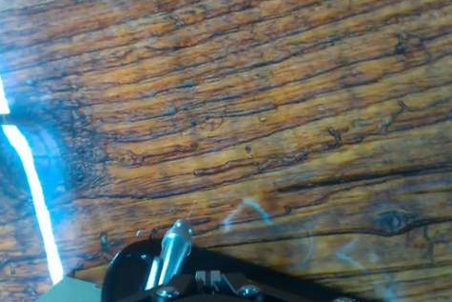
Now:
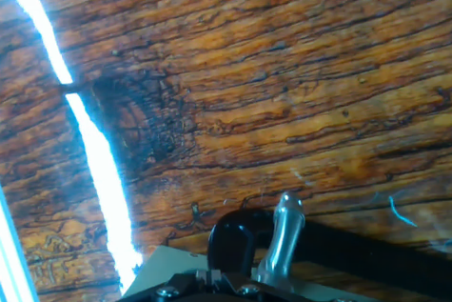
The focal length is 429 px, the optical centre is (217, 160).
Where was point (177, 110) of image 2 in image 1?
[89, 140]
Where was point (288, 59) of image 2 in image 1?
[196, 96]
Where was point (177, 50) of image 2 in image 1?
[90, 82]
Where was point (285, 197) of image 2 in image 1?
[178, 224]
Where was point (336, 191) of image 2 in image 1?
[239, 223]
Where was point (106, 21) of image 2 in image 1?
[21, 52]
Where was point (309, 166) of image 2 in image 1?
[215, 198]
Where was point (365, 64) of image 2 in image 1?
[265, 104]
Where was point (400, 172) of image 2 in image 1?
[297, 206]
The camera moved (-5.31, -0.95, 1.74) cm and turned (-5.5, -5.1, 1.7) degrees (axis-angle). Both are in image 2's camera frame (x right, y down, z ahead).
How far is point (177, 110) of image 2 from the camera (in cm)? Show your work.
Same point in image 1: (89, 140)
Lens distortion: small
Without the rotation = (89, 140) rotated by (5.5, 5.1, -1.7) degrees = (128, 103)
Shift in x = 128 - 177 = -49 px
Pixels from centre = 128 - 217 = -89 px
Depth = (focal length × move right - pixels from centre × move ahead) / shift = (429 × (-5.31) - (-89) × 1.74) / (-49) = (-2277.99 - (-154.86)) / (-49) = -2123.13 / (-49) = 43.3 cm
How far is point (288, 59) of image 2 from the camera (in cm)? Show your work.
Same point in image 1: (196, 96)
Lens distortion: small
Without the rotation = (196, 96) rotated by (5.5, 5.1, -1.7) degrees = (232, 53)
Shift in x = 232 - 288 = -56 px
Pixels from centre = 232 - 217 = 15 px
Depth = (focal length × move right - pixels from centre × move ahead) / shift = (429 × (-5.31) - 15 × 1.74) / (-56) = (-2277.99 - 26.1) / (-56) = -2304.09 / (-56) = 41.1 cm
